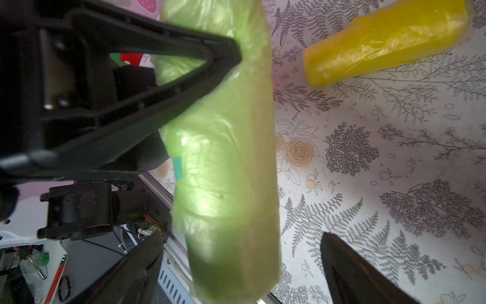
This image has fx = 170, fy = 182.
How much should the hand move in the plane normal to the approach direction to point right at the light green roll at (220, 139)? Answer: 1.0cm to the left, 5.5cm up
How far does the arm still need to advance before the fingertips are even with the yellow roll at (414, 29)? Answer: 14.8cm
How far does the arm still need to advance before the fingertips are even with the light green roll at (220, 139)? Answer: 1.1cm
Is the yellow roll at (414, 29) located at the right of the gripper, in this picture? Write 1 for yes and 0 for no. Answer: 1
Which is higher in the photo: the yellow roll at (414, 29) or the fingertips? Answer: the yellow roll at (414, 29)
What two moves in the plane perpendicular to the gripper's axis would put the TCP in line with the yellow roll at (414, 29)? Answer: 18.0cm to the right, 11.3cm up
